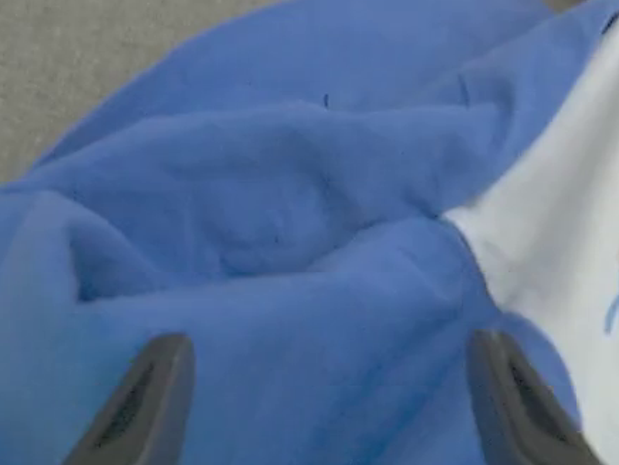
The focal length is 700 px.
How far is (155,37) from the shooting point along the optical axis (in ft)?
0.673

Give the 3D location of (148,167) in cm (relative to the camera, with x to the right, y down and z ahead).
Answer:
(-3.4, -1.4, 14.8)

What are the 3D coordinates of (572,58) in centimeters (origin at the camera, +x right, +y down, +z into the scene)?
(6.3, -4.2, 17.1)

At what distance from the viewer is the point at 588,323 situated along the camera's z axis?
148 mm

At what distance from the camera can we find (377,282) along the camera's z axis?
0.140m

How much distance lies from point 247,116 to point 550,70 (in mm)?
72

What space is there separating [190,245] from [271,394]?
41mm

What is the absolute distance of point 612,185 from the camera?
0.524 feet

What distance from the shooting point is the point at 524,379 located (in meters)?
0.095

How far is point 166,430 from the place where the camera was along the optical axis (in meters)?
0.090

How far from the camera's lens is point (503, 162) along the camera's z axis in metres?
0.160

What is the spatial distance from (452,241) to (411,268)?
0.015 m

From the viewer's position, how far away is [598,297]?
151 mm

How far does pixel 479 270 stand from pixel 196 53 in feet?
0.298

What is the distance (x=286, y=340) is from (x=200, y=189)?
0.138 ft

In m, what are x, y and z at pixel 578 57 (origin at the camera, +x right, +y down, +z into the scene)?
(0.065, -0.042, 0.172)

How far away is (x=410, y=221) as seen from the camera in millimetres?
156

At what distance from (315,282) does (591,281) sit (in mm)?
62
